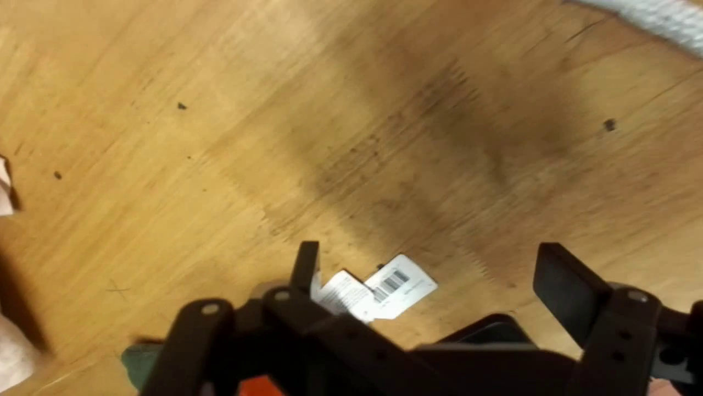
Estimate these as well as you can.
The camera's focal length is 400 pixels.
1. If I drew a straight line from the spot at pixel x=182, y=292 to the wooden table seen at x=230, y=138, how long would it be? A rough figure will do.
12 centimeters
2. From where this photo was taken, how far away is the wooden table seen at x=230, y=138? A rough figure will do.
22 centimeters
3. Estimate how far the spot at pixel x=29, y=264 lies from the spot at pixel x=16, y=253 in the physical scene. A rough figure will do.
1 centimeter
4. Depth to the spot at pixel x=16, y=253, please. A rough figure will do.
27 centimeters
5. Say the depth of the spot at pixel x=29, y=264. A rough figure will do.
27 centimeters
